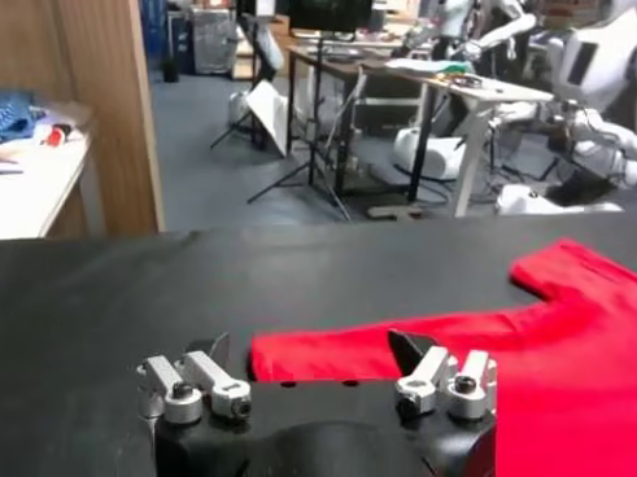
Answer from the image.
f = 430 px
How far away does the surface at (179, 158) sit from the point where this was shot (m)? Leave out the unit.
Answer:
3.009
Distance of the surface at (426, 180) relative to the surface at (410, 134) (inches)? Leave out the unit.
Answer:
14.1
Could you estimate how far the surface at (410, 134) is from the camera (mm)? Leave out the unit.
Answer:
2997
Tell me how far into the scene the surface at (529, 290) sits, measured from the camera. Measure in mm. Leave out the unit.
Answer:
492
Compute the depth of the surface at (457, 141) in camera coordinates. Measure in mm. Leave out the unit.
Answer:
2846
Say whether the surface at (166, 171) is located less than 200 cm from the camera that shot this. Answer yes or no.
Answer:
No
